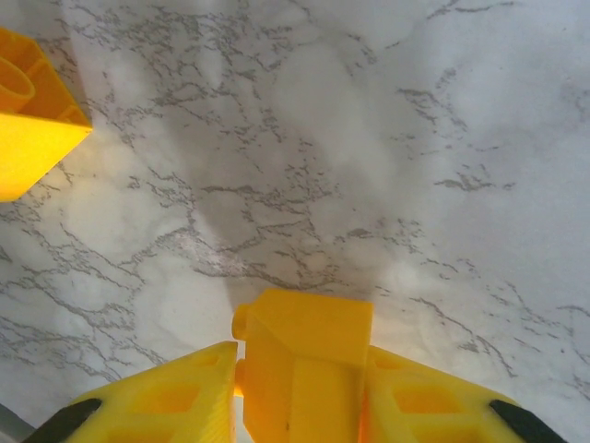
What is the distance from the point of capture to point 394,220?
9.1cm

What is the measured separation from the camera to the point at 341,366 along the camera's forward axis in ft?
0.240

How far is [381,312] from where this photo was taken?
9.4cm

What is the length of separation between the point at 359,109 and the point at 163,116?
0.175 ft

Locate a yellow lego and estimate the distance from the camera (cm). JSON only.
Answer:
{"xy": [309, 333], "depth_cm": 8.1}

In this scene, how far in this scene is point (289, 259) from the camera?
0.320 ft

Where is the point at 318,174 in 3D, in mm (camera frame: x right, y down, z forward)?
(6, -13, 93)

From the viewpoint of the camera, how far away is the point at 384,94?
87mm

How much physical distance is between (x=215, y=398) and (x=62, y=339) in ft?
0.269

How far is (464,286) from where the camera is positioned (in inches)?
3.51

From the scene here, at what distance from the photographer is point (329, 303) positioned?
0.307ft

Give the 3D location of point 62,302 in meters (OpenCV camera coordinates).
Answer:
(-0.075, 0.025, 0.116)

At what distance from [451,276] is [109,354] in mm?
105

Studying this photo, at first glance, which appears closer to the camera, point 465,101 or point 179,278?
point 465,101

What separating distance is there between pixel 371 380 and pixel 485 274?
4.0 cm

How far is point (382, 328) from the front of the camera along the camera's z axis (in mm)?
95

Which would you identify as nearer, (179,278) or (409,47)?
(409,47)
